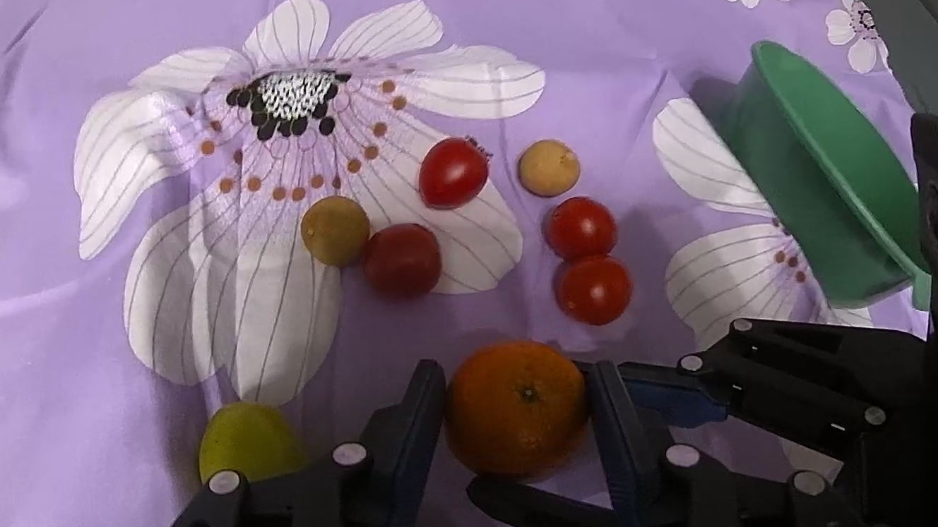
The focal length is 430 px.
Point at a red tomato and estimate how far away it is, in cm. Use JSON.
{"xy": [455, 167], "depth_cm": 17.0}
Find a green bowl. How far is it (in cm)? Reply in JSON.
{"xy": [816, 158], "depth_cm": 17.2}
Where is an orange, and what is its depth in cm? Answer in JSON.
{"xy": [518, 409], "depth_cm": 10.5}
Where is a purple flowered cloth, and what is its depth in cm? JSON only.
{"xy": [236, 15], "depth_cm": 19.5}
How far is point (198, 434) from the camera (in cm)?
9.0
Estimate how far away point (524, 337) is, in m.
0.165
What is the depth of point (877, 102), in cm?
51.1
